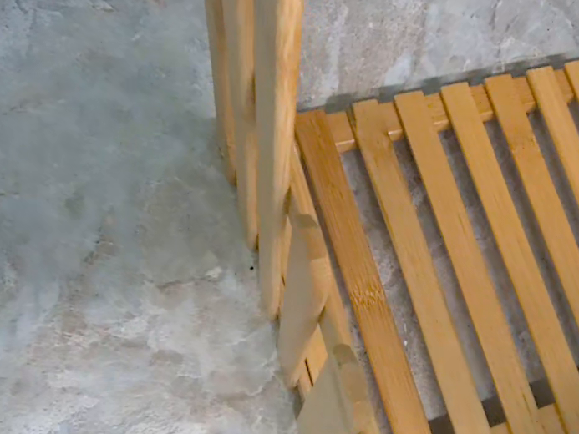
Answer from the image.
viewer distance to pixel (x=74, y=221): 329 mm
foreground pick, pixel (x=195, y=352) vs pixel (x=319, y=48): Pixel (x=195, y=352)
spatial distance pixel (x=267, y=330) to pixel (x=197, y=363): 39 mm
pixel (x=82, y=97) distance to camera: 357 mm
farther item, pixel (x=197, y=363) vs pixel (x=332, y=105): Pixel (x=332, y=105)
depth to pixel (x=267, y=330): 307 mm
